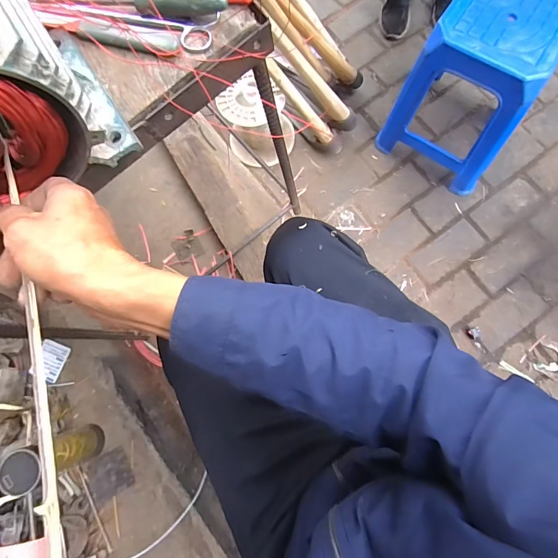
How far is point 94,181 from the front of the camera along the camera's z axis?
396 millimetres

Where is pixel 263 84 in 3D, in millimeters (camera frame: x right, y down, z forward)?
(-20, -260, 472)

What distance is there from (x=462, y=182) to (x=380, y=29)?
737 mm

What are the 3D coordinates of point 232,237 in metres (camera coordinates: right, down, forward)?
(-0.117, -0.107, 0.929)

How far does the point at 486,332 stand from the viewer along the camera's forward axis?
106.5cm

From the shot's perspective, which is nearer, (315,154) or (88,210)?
(88,210)

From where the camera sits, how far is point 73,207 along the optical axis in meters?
0.27

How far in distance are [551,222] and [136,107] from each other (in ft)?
4.12

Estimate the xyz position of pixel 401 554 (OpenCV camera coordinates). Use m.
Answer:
(0.072, 0.160, 0.218)

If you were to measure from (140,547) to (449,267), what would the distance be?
102.7 cm

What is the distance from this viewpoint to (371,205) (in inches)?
46.05

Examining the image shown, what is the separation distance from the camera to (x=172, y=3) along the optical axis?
373 millimetres

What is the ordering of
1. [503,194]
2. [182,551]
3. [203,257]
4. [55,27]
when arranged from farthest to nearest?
[503,194] → [203,257] → [182,551] → [55,27]

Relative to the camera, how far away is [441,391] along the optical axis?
0.23m

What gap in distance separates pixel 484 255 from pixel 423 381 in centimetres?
102.8

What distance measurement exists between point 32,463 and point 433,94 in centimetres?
152.0

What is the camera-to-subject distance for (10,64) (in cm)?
23.7

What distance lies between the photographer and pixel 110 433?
2.539 feet

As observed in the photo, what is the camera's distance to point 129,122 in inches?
15.11

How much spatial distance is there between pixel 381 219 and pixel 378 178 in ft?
0.49

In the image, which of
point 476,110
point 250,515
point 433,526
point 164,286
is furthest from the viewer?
point 476,110

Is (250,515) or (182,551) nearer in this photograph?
(250,515)

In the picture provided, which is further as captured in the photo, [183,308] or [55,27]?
[55,27]
